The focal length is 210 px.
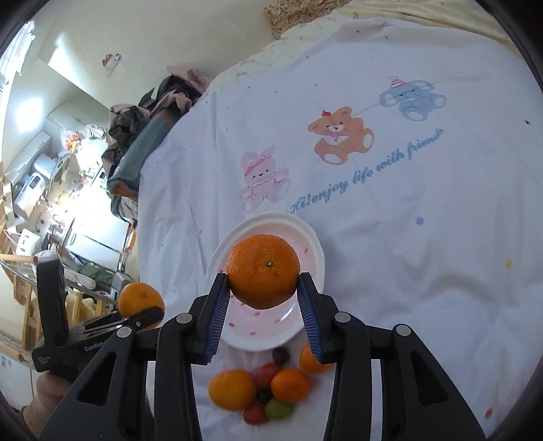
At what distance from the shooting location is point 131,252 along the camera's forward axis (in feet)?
6.952

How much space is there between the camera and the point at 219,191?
0.440 m

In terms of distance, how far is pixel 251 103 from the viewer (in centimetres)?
54.3

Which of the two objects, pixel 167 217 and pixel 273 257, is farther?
pixel 167 217

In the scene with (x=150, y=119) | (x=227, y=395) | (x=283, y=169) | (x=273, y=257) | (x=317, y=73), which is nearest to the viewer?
(x=273, y=257)

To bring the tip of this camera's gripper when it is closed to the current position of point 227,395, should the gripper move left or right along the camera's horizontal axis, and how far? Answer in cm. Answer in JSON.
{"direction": "left", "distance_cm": 4.3}

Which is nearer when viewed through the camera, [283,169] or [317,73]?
[283,169]

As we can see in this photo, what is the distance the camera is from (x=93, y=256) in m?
1.804

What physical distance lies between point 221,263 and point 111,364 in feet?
0.953

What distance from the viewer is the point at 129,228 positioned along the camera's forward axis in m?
2.388

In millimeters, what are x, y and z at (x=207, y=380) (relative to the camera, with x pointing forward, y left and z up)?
(244, 84, -235)

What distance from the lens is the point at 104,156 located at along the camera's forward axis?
2.332ft

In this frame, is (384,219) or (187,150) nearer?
(384,219)

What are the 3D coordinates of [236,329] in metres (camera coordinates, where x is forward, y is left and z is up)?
(0.265, 0.037, -0.145)

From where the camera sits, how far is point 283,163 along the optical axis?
36.8 cm

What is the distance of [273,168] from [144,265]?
40.1 centimetres

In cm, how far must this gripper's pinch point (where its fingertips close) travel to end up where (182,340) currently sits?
7.2

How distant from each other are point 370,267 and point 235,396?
8.57 inches

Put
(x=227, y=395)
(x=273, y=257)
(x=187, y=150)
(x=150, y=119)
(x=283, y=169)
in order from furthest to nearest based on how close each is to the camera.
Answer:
1. (x=150, y=119)
2. (x=187, y=150)
3. (x=283, y=169)
4. (x=227, y=395)
5. (x=273, y=257)

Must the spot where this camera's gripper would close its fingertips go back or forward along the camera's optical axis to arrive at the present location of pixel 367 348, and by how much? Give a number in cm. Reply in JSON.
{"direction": "back", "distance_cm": 7.3}

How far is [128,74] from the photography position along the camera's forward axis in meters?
1.018

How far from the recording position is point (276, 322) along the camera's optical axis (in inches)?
9.85

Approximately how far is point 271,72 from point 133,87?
125.8 centimetres

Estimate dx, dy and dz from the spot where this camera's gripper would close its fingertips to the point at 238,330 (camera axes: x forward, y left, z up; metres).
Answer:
(0.133, 0.035, -0.109)

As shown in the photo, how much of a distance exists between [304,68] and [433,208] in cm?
55.3

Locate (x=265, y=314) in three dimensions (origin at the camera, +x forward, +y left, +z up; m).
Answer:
(0.267, -0.004, -0.121)

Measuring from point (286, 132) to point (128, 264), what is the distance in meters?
2.386
